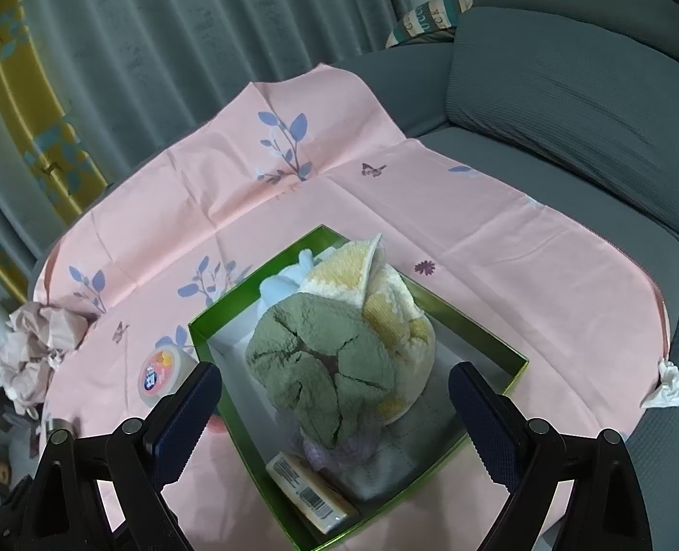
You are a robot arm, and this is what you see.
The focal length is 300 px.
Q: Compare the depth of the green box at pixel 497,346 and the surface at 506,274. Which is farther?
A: the surface at 506,274
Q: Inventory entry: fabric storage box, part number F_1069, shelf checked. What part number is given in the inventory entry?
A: F_1069
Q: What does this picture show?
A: A robot gripper is positioned over an open green box holding bunched-up cloth items and a small package, set on a pink patterned cloth.
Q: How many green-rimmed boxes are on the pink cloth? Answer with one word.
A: One
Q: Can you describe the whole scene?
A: A pink cloth printed with blue leaves is spread over a dark grey-green sofa, with curtains behind it. On the cloth sits an open green box containing a green cloth item, a yellow and white cloth and a small package, with a round container beside it. Two dark gripper fingers reach in from the bottom of the view.
